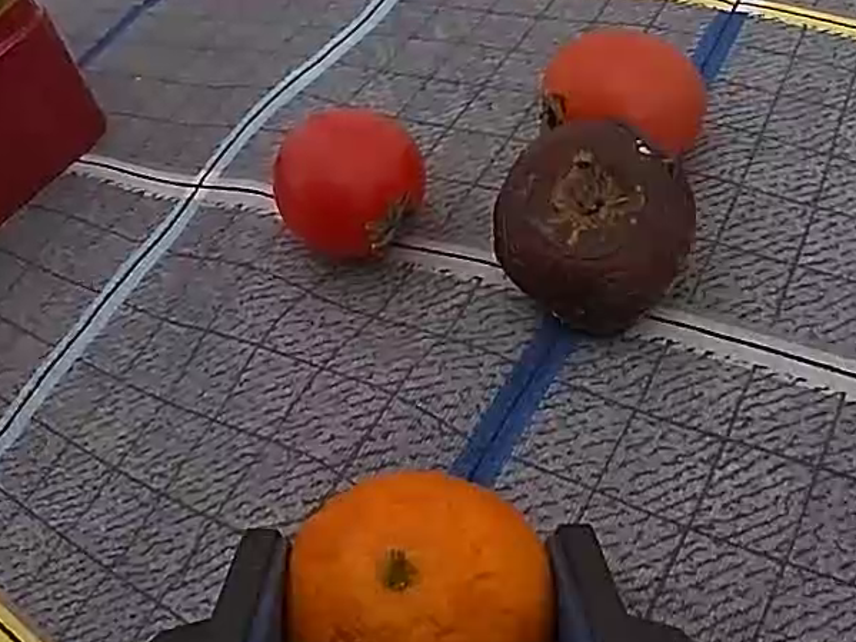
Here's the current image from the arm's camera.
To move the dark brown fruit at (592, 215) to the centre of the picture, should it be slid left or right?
left
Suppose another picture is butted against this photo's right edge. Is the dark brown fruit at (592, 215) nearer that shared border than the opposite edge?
yes
